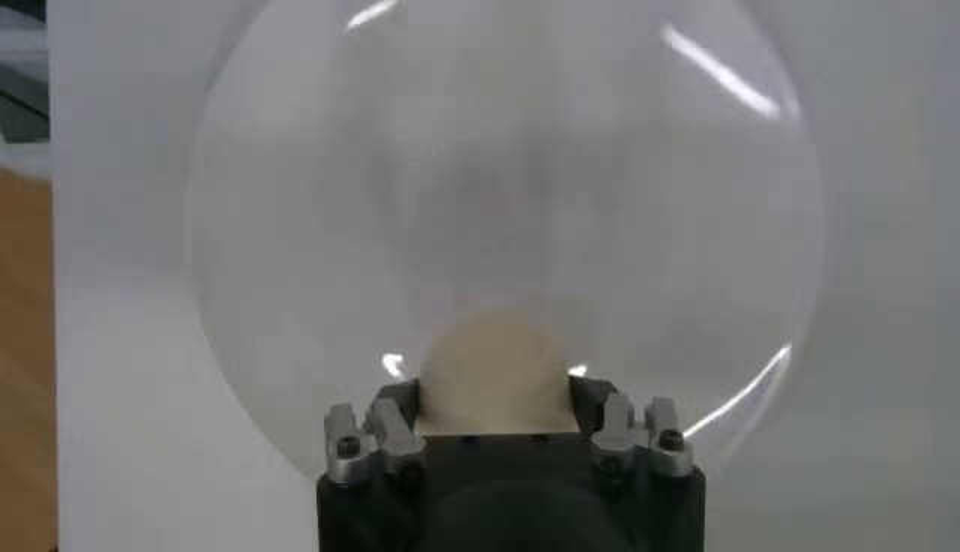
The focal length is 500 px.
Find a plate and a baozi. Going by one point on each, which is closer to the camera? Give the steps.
Plate: pixel (510, 180), depth ≈ 26.6 cm
Baozi: pixel (494, 368), depth ≈ 23.0 cm
Compare the depths: 23.0 < 26.6
Closer to the camera: baozi
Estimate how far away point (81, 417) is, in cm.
26.1
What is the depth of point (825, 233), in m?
0.277
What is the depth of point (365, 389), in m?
0.263
